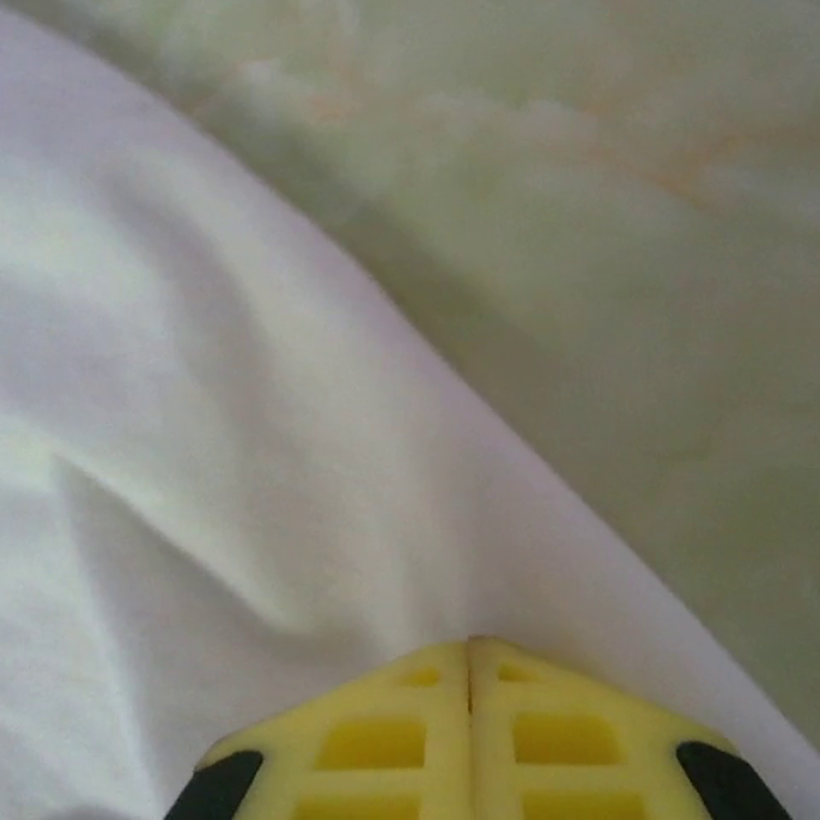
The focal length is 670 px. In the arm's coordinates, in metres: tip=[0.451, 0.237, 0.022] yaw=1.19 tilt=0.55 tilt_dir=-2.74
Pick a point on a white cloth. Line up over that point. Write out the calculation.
White cloth: pixel (202, 486)
Where the gripper would land: (477, 661)
Gap right in the picture ≈ -0.047 m
Gap up in the picture ≈ 0.024 m
Picture right, in the arm's axes = (cos(yaw), sin(yaw)) = (cos(1.19), sin(1.19)) = (0.372, 0.928)
Picture up, in the arm's axes = (-sin(yaw), cos(yaw)) = (-0.928, 0.372)
Move = gap right · picture right + gap up · picture up = -0.047 · (0.372, 0.928) + 0.024 · (-0.928, 0.372) = (-0.040, -0.035) m
Target = tip + move = (0.451, 0.237) + (-0.040, -0.035) = (0.411, 0.202) m
Length of the move = √((-0.040)² + (-0.035)²) = 0.053 m
Already lined up (within 0.02 m)? 0.053 ≥ 0.02, so no
